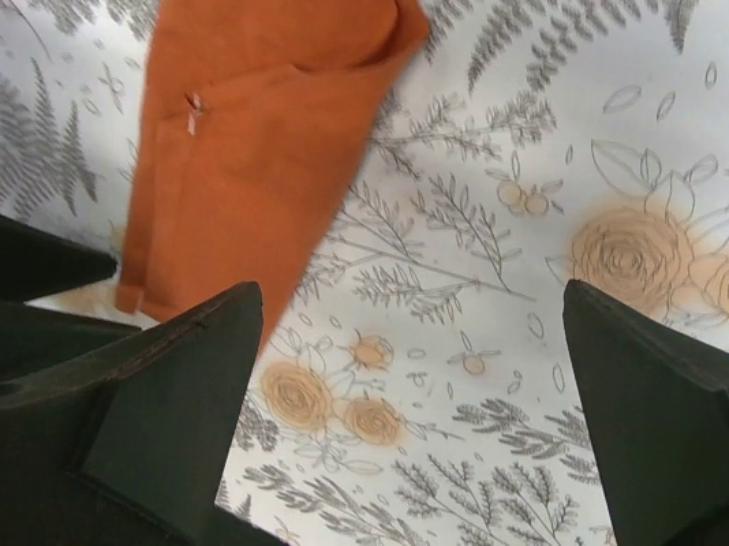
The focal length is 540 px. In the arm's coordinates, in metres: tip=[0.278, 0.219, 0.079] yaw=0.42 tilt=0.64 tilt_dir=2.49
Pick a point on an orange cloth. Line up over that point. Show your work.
Orange cloth: at (290, 26)
Going straight down, the gripper lands at: (469, 226)
Offset right in the picture ≈ -0.066 m
Offset up in the picture ≈ 0.073 m
Picture right, in the arm's axes = (cos(yaw), sin(yaw)) = (cos(0.42), sin(0.42)) = (0.913, 0.408)
Picture up, in the arm's axes = (-sin(yaw), cos(yaw)) = (-0.408, 0.913)
Move = offset right × picture right + offset up × picture up = -0.066 × (0.913, 0.408) + 0.073 × (-0.408, 0.913) = (-0.090, 0.040) m
Target = tip + move = (0.278, 0.219) + (-0.090, 0.040) = (0.188, 0.259) m
Length of the move = √((-0.090)² + 0.040²) = 0.098 m
Already lined up (within 0.02 m)? 0.098 ≥ 0.02, so no
